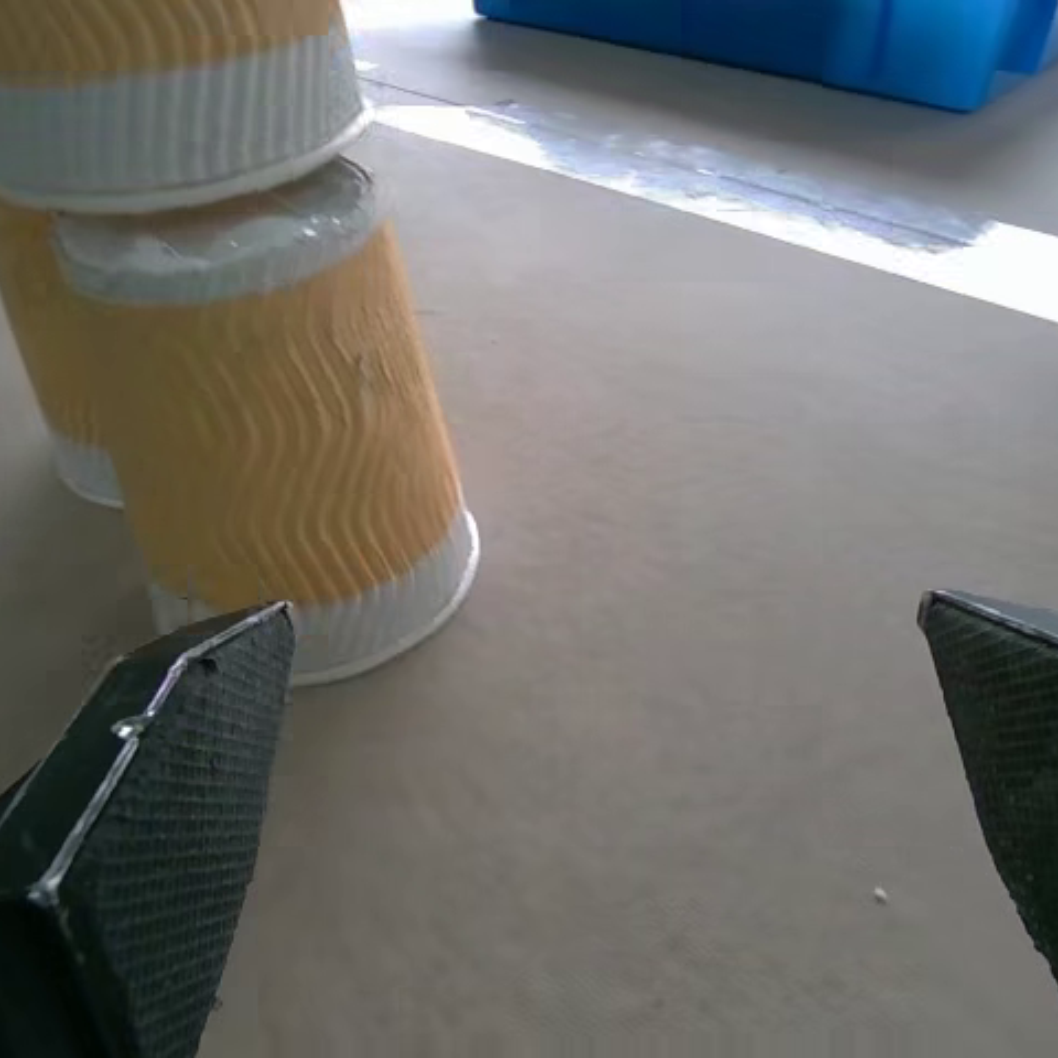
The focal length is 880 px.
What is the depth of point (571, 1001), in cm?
13.1
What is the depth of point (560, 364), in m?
0.256
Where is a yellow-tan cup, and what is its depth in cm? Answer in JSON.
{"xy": [278, 430], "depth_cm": 14.3}
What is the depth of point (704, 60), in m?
0.476
